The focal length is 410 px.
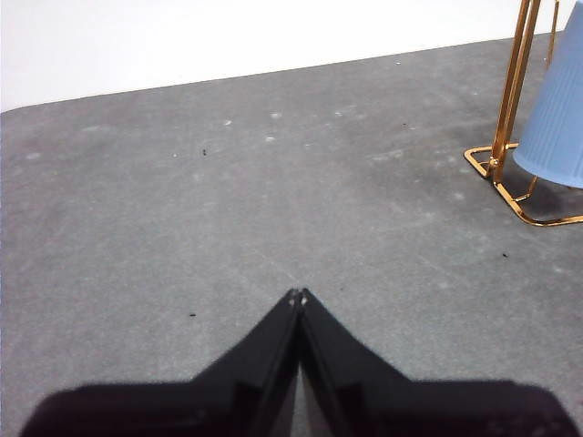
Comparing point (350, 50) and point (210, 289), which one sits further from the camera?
point (350, 50)

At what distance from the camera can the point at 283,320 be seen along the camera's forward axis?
0.105 metres

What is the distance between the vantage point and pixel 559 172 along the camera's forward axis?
0.278 m

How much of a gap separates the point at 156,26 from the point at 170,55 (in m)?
0.045

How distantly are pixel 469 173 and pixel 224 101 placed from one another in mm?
368

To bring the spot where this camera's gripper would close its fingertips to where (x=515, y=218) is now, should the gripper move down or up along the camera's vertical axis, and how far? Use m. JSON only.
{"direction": "up", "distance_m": 0.027}

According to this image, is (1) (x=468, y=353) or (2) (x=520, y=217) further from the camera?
(2) (x=520, y=217)

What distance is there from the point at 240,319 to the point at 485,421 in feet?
0.751

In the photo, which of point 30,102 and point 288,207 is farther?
point 30,102

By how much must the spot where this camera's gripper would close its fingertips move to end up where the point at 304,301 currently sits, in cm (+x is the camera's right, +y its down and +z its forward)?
(0.2, -0.3, -1.5)

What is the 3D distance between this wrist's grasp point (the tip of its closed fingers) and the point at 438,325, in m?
0.151

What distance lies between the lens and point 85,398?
2.14 inches

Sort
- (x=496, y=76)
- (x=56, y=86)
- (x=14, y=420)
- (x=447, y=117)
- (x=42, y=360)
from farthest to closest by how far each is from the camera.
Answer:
1. (x=56, y=86)
2. (x=496, y=76)
3. (x=447, y=117)
4. (x=42, y=360)
5. (x=14, y=420)

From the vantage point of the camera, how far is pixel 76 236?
0.361 meters

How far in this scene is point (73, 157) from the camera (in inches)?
19.25

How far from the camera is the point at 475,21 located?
716 mm

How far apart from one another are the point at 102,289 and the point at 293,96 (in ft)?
1.298

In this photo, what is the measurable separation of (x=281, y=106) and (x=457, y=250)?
1.137 feet

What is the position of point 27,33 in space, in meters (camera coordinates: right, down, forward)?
(-0.397, -0.274, 0.607)

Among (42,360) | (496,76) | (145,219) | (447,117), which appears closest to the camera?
(42,360)

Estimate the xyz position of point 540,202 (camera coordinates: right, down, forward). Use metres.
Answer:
(0.198, -0.014, 0.339)

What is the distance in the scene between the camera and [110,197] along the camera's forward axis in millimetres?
408

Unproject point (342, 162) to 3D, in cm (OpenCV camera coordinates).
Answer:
(4.5, -5.8, 42.4)

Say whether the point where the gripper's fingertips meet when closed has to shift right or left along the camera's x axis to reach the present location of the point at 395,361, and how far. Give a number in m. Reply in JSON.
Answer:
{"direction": "right", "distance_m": 0.055}

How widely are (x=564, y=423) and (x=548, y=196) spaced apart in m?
0.344

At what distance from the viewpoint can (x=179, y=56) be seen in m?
0.664

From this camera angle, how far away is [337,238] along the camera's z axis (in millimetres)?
326
